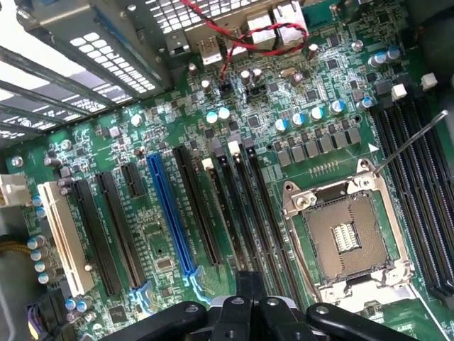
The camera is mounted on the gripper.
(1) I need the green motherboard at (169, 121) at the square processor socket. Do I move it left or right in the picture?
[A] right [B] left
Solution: [A] right
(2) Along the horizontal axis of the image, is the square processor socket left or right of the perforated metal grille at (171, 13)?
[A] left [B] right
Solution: [B] right
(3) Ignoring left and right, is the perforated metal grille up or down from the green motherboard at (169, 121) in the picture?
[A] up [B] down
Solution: [A] up
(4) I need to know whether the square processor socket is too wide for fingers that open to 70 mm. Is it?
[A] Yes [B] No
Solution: [B] No
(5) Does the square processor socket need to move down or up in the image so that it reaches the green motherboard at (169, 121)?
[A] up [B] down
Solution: [A] up
